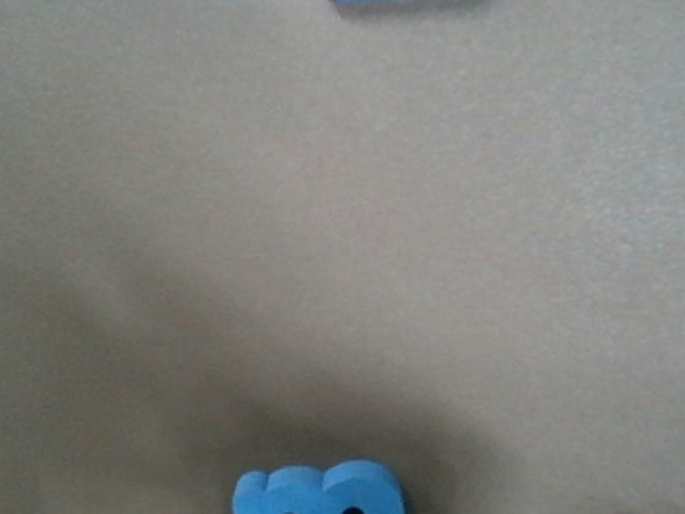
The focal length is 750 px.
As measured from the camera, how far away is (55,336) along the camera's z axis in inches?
6.20

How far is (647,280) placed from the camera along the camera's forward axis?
0.154m

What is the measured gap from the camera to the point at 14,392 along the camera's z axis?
16.0 centimetres

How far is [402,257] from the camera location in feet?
0.505

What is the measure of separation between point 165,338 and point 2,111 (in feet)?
0.180

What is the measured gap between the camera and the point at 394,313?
15.6 cm

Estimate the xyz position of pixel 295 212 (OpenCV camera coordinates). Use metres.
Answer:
(-0.009, -0.009, 0.152)

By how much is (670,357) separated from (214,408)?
9.8 centimetres

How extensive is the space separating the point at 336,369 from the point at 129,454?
0.163 feet

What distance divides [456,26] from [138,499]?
0.120 meters

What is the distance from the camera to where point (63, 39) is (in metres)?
0.147

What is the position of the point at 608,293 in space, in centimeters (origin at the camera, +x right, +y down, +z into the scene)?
(5.5, 0.8, 15.5)

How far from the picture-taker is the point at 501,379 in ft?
0.521

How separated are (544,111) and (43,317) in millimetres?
110

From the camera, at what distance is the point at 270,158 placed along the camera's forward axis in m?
0.150

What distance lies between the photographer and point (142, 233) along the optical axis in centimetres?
15.3

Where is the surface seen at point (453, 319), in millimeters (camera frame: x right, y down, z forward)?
(23, 13, 156)

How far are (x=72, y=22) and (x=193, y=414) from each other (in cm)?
8.2
